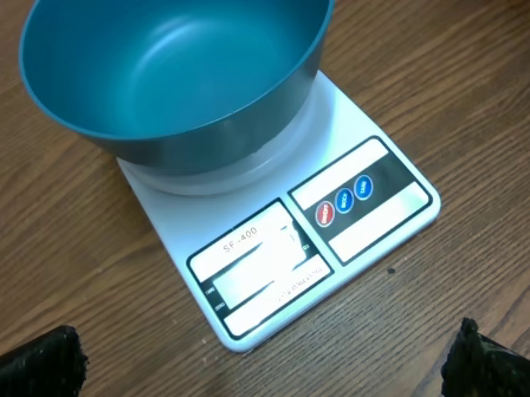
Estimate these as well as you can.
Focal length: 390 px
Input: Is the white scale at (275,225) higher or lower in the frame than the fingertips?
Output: higher
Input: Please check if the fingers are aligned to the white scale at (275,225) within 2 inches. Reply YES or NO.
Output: YES
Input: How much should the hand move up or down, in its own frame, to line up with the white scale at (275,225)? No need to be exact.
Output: down 3 centimeters
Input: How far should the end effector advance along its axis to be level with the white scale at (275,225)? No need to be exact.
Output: 13 centimeters
